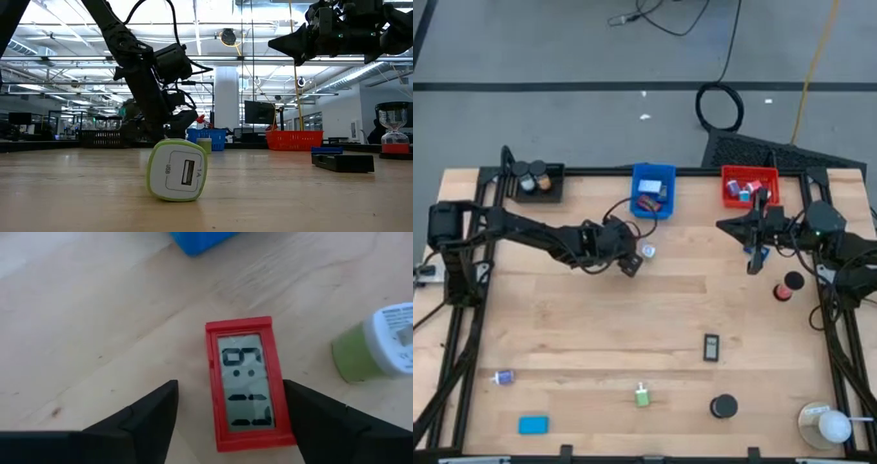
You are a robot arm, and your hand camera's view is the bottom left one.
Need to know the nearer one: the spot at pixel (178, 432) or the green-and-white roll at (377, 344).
green-and-white roll at (377, 344)
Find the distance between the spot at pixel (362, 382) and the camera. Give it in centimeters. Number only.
10.7
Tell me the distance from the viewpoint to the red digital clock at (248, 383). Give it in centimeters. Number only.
9.1
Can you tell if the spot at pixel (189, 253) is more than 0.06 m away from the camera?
yes
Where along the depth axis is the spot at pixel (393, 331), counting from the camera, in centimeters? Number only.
8.1
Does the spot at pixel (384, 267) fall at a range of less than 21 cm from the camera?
yes
